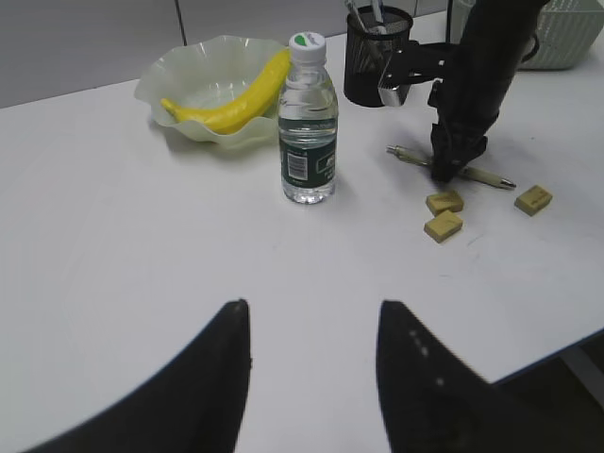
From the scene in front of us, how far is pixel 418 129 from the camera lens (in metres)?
0.581

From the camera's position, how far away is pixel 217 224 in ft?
1.561

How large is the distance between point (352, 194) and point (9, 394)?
35.0 centimetres

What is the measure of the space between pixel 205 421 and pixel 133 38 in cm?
66.0

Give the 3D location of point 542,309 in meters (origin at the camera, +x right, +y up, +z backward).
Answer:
(0.207, -0.086, -0.404)

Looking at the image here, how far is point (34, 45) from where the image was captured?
1.952ft

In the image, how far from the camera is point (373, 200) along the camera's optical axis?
0.497m

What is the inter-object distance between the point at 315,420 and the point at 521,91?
0.518m

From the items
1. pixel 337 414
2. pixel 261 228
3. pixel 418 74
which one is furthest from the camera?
pixel 261 228

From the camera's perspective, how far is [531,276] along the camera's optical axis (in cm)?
42.7

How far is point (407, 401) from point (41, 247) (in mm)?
456

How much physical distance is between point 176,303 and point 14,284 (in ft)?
0.499

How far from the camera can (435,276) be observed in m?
0.427

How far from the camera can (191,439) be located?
65 millimetres

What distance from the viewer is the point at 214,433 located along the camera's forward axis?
0.082 metres

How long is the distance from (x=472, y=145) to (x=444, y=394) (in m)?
0.408

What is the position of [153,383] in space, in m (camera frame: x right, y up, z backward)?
(-0.025, -0.030, -0.079)

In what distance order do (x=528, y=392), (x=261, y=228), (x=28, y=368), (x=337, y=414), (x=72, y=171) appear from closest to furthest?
(x=337, y=414) → (x=28, y=368) → (x=261, y=228) → (x=72, y=171) → (x=528, y=392)

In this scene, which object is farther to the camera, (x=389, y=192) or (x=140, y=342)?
(x=389, y=192)

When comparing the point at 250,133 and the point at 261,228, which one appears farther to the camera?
the point at 250,133

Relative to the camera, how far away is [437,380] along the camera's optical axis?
81 mm

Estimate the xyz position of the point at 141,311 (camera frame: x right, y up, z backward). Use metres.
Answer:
(-0.140, -0.089, -0.405)

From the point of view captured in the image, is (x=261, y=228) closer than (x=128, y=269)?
No
